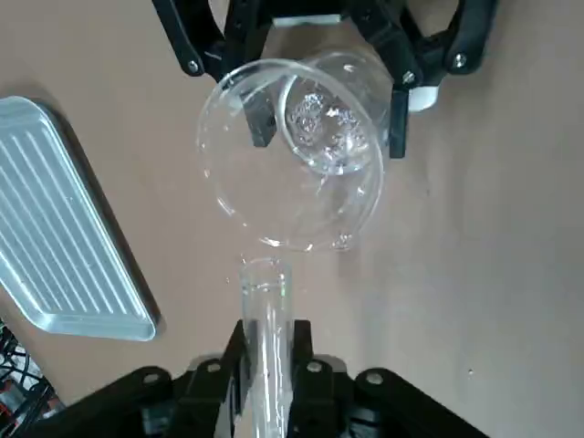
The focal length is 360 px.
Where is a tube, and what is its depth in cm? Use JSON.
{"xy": [265, 277], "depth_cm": 12.3}
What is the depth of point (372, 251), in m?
0.26
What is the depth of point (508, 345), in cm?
26.9
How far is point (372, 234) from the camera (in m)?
0.25
